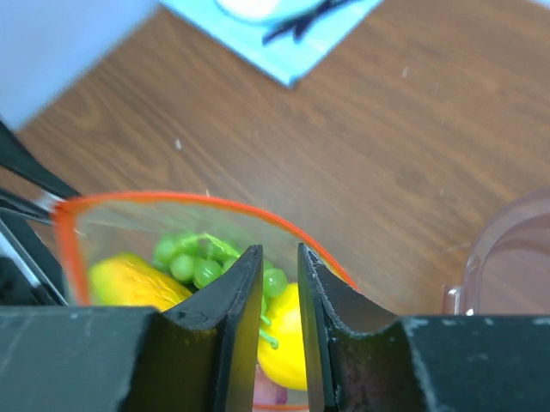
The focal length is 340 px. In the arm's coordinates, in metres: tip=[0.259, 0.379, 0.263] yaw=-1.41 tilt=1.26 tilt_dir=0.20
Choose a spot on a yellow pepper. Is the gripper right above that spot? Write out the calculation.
Yellow pepper: at (284, 364)
Where the gripper would land: (309, 308)
Gap right in the picture ~ -0.010 m
Gap up in the picture ~ -0.050 m
Picture right, in the arm's axes = (cos(yaw), sin(yaw)) = (cos(-1.41), sin(-1.41)) = (0.160, -0.987)
Picture up, in the arm's axes = (-sin(yaw), cos(yaw)) = (0.987, 0.160)
Move = gap right * picture right + gap up * picture up = -0.010 * (0.160, -0.987) + (-0.050) * (0.987, 0.160) = (-0.051, 0.002) m
Goal = tip + move = (0.259, 0.379) + (-0.051, 0.002) = (0.208, 0.381) m
Length of the move = sqrt((-0.051)**2 + 0.002**2) = 0.051 m
Lined up (within 0.02 m)? 0.051 >= 0.02, so no
